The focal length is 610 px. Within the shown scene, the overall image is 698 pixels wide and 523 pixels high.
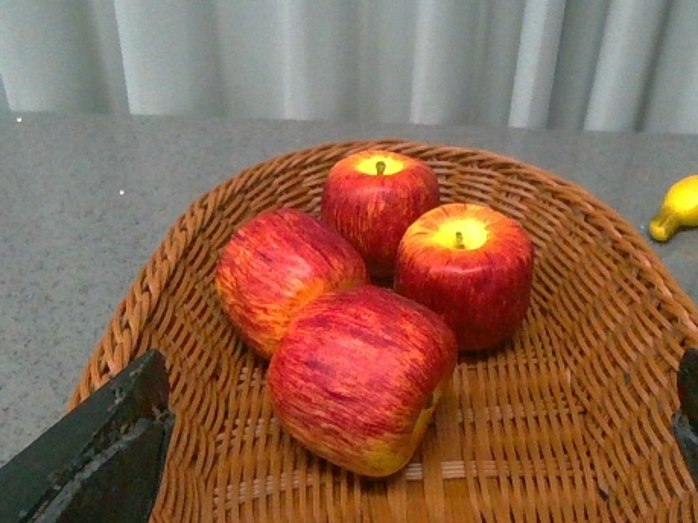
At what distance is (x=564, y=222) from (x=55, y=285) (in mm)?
306

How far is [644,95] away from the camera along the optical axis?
62.2 centimetres

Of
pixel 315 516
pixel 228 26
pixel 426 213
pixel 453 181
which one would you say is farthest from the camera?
pixel 228 26

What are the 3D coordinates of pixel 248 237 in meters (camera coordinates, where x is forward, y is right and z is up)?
(0.275, -0.045, 0.011)

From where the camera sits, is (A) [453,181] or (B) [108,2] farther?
(B) [108,2]

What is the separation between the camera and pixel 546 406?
28.1cm

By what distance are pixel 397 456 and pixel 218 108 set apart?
51.9cm

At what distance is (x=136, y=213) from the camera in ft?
1.479

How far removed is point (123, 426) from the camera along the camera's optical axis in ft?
0.269

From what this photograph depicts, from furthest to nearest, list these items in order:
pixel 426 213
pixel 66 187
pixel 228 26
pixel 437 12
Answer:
pixel 228 26 > pixel 437 12 > pixel 66 187 > pixel 426 213

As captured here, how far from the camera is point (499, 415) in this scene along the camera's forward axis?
27.6cm

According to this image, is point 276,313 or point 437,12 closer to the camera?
point 276,313

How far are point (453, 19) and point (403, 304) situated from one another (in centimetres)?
43.0

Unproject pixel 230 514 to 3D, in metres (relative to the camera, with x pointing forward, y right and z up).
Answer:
(0.235, -0.045, -0.096)

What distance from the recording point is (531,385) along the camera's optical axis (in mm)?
292

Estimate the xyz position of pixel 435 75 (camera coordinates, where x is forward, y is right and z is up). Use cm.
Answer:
(60.4, 8.8, 18.9)

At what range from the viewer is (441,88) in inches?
24.16

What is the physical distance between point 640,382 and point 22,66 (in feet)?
2.059

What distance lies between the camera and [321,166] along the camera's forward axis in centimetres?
38.7

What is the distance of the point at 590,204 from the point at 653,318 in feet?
0.296

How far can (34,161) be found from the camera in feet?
1.740

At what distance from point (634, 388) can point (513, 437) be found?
55 millimetres
